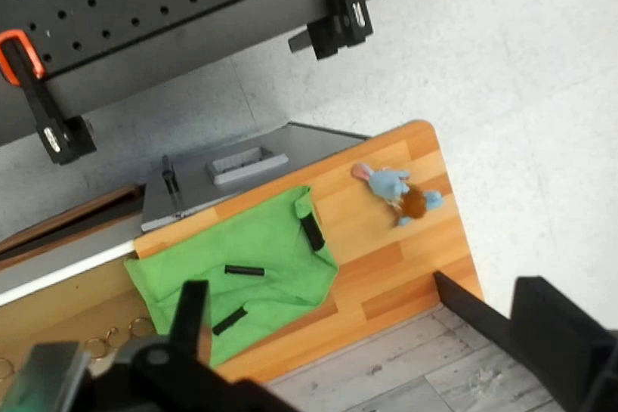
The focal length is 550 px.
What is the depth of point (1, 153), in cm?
115.6
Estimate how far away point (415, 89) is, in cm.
125.2
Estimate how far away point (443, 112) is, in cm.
127.5
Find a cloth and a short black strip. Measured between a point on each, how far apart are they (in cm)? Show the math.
Cloth: at (258, 240), depth ≈ 66.9 cm
Short black strip: at (237, 314), depth ≈ 67.8 cm
Difference in the image plane ≈ 9.4 cm
Depth difference = 67.8 - 66.9 = 0.9 cm
Distance = √(difference in the image plane² + depth difference²) = √(9.4² + 0.9²) = 9.4 cm
